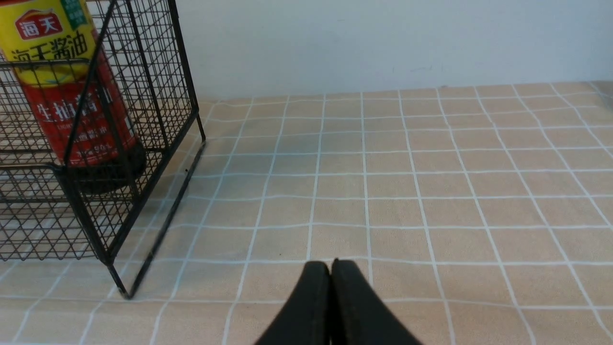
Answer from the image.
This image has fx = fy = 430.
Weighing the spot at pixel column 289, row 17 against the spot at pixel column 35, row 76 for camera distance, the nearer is the spot at pixel column 35, row 76.
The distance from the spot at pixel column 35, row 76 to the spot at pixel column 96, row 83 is 2 in.
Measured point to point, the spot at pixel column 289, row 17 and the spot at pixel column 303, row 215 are 11 in apart.
